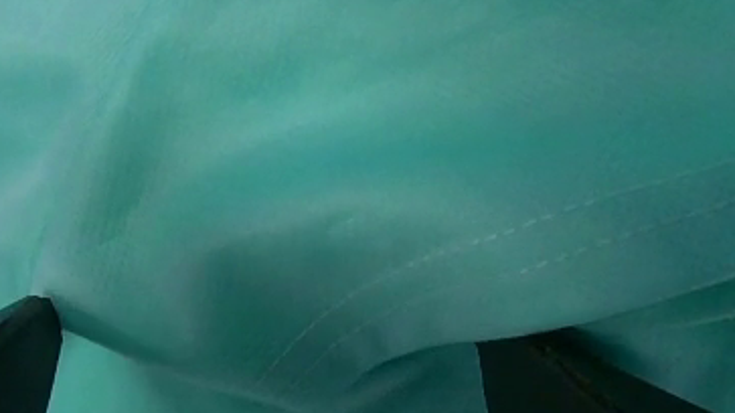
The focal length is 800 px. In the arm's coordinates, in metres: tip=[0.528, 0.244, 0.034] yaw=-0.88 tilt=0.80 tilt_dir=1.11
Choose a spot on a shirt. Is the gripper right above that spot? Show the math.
Shirt: at (424, 33)
Where the gripper would land: (268, 314)
Offset right in the image ≈ 0.029 m
Offset up in the image ≈ 0.050 m
Image right, in the arm's axes = (cos(yaw), sin(yaw)) = (cos(-0.88), sin(-0.88)) = (0.637, -0.771)
Image up, in the arm's axes = (-sin(yaw), cos(yaw)) = (0.771, 0.637)
Move = offset right · image right + offset up · image up = 0.029 · (0.637, -0.771) + 0.050 · (0.771, 0.637) = (0.057, 0.009) m
New position = tip + move = (0.528, 0.244) + (0.057, 0.009) = (0.585, 0.253) m
Distance to move = √(0.057² + 0.009²) = 0.058 m
Lined up (within 0.02 m)? 0.058 ≥ 0.02, so no
